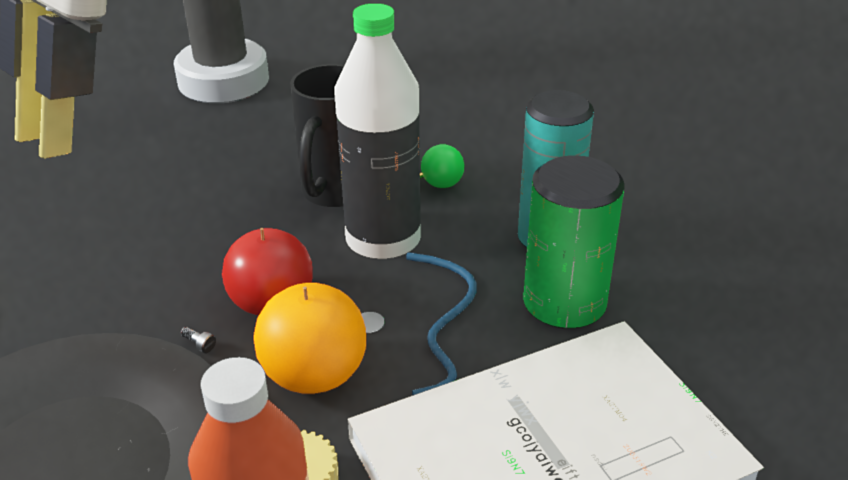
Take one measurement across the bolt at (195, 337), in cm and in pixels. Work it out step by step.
True size: about 2.9 cm
Edges: (181, 330), (213, 346)
Size in the image = sqrt((213 - 181)^2 + (346 - 330)^2) = 36 px
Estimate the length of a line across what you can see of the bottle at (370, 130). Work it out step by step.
True size: about 6.3 cm
Edges: (338, 131), (418, 130)
Size in the image = sqrt((418 - 338)^2 + (131 - 130)^2) = 80 px
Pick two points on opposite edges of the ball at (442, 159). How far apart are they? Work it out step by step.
True size: about 3.9 cm
Edges: (442, 145), (442, 187)
Size in the image = 187 - 145 = 42 px
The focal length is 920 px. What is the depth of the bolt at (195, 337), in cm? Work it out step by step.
Depth = focal length * true size / size in the image = 920 * 2.9 / 36 = 74.1 cm
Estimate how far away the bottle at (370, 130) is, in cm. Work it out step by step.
Depth = focal length * true size / size in the image = 920 * 6.3 / 80 = 72.5 cm
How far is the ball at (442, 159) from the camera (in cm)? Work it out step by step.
Depth = focal length * true size / size in the image = 920 * 3.9 / 42 = 85.4 cm
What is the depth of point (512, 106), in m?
1.00
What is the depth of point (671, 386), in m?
0.64
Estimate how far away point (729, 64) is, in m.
1.07
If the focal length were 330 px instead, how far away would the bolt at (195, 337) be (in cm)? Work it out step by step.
Depth = focal length * true size / size in the image = 330 * 2.9 / 36 = 26.6 cm
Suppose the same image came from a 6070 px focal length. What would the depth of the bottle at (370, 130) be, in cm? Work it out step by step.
Depth = focal length * true size / size in the image = 6070 * 6.3 / 80 = 478.0 cm
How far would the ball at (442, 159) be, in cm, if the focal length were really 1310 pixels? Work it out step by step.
Depth = focal length * true size / size in the image = 1310 * 3.9 / 42 = 121.6 cm
